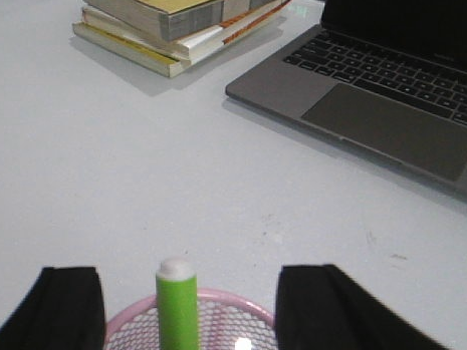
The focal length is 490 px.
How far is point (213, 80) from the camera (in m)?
0.53
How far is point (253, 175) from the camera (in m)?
0.41
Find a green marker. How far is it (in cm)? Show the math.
Location: (177, 301)
Opposite edges: (159, 341), (197, 339)
Span in the image = sqrt((197 - 159)^2 + (341 - 339)^2) = 38 px
Real span: about 1.3 cm
Depth = focal length * real span / span in the image = 490 * 1.3 / 38 = 16.8 cm
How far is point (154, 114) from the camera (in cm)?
47.6
